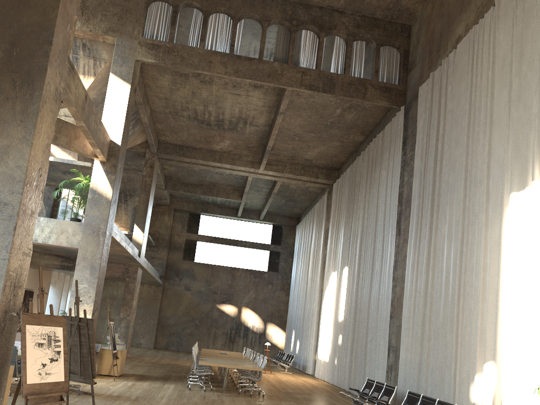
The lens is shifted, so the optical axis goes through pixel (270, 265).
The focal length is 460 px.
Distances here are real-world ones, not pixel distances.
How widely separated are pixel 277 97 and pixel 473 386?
10980 millimetres

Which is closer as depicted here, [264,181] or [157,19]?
[157,19]

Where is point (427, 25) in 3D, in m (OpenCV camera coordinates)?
(4.45, -6.77, 13.07)

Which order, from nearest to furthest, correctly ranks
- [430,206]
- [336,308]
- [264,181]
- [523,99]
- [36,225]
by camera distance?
1. [523,99]
2. [430,206]
3. [36,225]
4. [336,308]
5. [264,181]

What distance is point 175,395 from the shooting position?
10.6 meters

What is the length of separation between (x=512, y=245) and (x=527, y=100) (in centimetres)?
251

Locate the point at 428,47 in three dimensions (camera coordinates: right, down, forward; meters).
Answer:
(4.38, -6.01, 12.78)

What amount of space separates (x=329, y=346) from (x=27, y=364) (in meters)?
14.2

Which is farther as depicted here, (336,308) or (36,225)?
(336,308)

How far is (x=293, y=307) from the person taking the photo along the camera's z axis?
88.6ft

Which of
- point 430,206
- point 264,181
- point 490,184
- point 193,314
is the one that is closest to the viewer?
point 490,184

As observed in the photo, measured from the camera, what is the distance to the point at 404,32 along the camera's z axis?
14.3 metres

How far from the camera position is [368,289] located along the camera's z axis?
48.0ft

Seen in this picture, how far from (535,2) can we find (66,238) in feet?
38.3

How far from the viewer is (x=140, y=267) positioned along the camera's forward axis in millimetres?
19880

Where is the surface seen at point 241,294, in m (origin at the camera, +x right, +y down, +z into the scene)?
(-1.82, 1.86, 29.34)

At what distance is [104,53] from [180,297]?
17376mm

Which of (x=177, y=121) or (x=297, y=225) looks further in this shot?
(x=297, y=225)

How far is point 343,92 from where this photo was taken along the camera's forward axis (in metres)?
13.8

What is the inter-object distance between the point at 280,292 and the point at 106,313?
1070 centimetres

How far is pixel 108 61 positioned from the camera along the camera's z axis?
13628 millimetres

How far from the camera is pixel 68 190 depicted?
22.4 m

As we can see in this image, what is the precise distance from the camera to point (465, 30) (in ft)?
35.3
